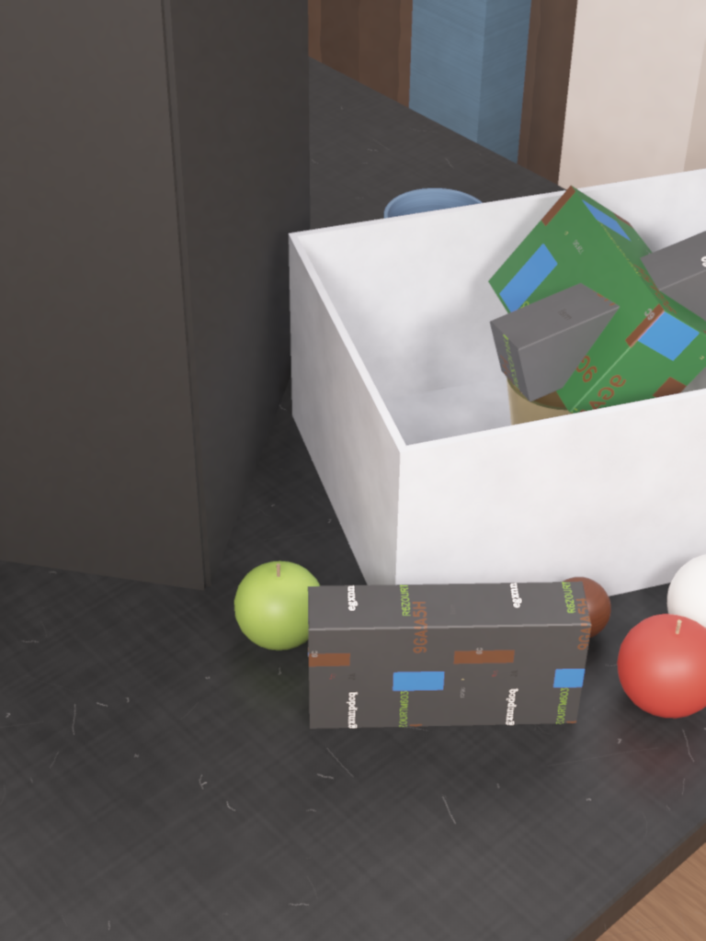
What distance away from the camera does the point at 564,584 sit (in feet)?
3.24

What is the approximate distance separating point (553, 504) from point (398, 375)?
10.49 inches

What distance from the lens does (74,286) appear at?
37.76 inches

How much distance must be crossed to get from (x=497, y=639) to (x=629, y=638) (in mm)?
101

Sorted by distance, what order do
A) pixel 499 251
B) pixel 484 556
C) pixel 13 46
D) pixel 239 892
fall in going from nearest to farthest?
1. pixel 13 46
2. pixel 239 892
3. pixel 484 556
4. pixel 499 251

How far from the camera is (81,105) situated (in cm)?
87.6

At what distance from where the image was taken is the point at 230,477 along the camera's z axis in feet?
3.70

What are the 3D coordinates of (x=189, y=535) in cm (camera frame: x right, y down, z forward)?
(-11.2, 4.4, 107.8)

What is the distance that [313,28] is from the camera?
3.07 metres

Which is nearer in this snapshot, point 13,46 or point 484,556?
point 13,46

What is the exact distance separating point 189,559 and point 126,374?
15.9cm

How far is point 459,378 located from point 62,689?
1.412 ft

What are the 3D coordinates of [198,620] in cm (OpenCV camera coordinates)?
(-10.7, 10.4, 108.9)

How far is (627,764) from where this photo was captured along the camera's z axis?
99.7cm

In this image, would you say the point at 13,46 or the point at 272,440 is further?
the point at 272,440

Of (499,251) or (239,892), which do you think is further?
(499,251)

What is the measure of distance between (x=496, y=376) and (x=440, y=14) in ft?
4.91

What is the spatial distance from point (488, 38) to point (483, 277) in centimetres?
147.2

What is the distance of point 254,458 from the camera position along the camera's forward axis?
1.20 metres

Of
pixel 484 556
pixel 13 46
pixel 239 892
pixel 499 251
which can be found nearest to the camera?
pixel 13 46

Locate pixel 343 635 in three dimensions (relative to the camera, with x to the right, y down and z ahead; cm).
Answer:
(-0.6, 10.1, 96.0)

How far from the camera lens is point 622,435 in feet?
3.32

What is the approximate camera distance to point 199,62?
2.964ft
